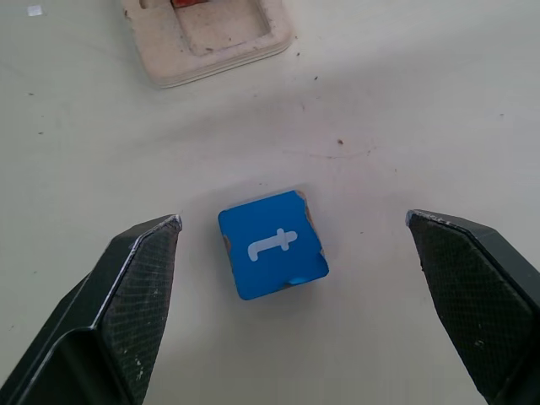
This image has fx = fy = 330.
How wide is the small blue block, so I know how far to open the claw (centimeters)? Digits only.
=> 2.9
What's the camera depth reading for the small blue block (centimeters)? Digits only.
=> 10.7
